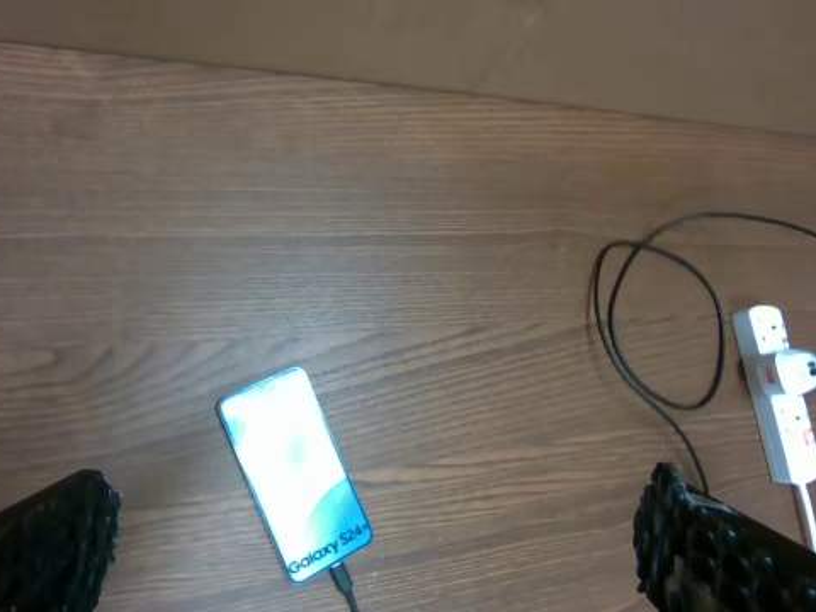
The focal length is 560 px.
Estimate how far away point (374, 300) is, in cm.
51.4
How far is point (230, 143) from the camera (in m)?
0.496
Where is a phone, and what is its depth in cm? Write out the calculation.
Position in the image: (272, 415)
Opposite edges: (257, 382), (334, 565)
Size in pixels = sqrt((334 - 257)^2 + (565 - 382)^2) = 199 px
Real size ≈ 16.0 cm
Distance from the camera = focal length * real size / size in pixels = 560 * 16.0 / 199 = 45.0 cm
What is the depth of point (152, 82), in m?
0.483
